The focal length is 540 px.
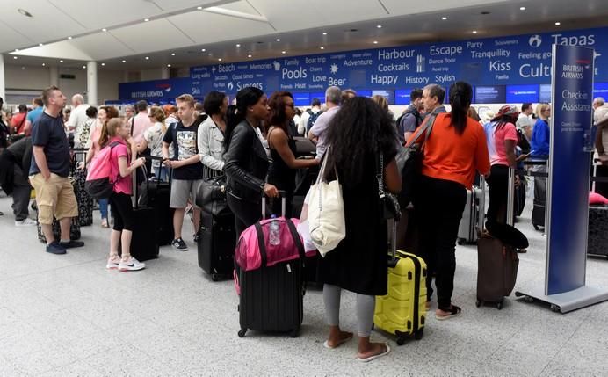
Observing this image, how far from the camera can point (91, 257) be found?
5.29 metres

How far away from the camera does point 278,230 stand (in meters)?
3.17

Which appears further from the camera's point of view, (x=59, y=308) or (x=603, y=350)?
(x=59, y=308)

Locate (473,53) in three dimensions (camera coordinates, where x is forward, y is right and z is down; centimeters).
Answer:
(1305, 409, -327)

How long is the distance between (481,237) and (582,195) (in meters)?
0.88

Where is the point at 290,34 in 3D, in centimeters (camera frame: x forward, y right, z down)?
(1393, -35, -396)

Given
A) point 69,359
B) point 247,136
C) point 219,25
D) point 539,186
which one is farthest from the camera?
point 219,25

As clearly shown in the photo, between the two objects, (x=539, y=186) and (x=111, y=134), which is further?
(x=539, y=186)

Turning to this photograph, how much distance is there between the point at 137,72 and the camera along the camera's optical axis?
2606 centimetres

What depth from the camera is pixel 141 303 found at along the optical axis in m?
3.93

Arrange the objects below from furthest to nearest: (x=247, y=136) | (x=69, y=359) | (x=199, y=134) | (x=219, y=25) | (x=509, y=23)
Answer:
(x=219, y=25), (x=509, y=23), (x=199, y=134), (x=247, y=136), (x=69, y=359)

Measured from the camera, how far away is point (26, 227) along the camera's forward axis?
6.74 metres

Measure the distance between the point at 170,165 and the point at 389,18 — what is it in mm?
7552

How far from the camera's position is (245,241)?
3.17 m

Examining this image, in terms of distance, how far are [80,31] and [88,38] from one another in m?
5.86

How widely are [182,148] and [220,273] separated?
146cm

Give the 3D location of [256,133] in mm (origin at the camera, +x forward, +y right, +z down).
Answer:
(3709, -323, -380)

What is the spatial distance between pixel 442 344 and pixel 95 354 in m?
2.02

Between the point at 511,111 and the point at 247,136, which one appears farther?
the point at 511,111

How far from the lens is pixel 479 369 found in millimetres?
2889

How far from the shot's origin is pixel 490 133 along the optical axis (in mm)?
5434

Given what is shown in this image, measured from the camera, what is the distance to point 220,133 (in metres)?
4.80

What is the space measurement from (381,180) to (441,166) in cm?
89
